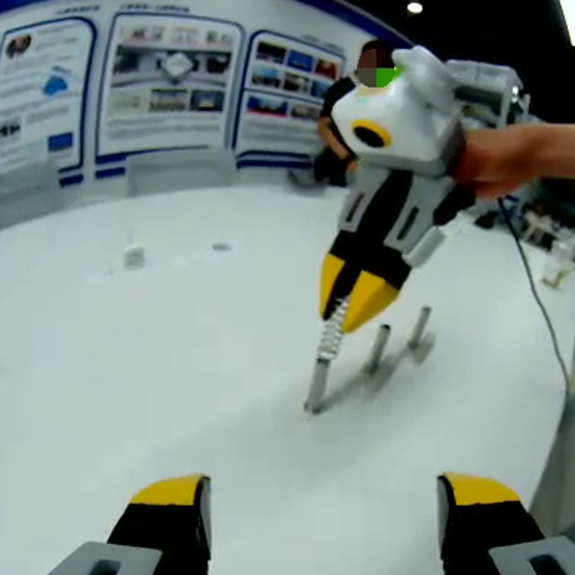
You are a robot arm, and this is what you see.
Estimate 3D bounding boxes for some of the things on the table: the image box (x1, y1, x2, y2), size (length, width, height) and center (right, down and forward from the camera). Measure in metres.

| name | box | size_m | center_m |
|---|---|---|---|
| metal cylinder | [304, 357, 330, 413] | [0.014, 0.007, 0.056] | [0.023, 0.086, 0.247] |

